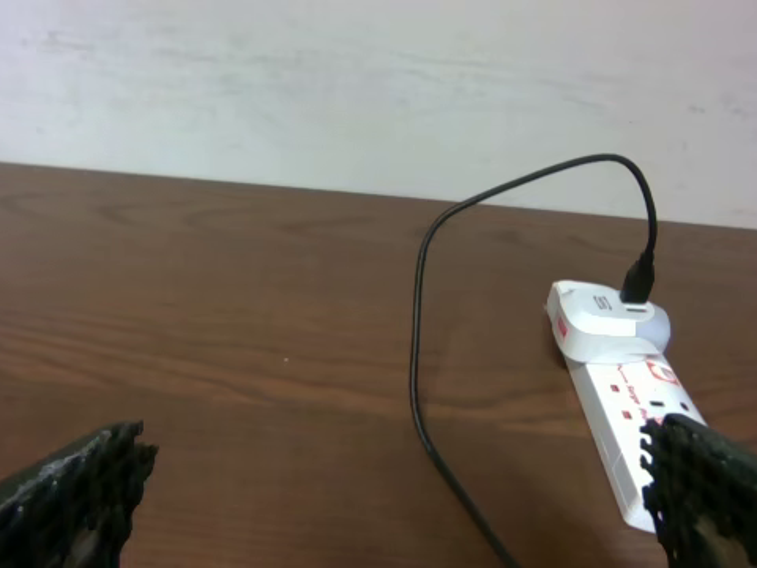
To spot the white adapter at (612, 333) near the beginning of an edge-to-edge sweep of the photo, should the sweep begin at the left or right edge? right
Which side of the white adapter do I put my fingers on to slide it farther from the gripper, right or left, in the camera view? left
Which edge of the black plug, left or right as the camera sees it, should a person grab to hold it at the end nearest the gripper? left
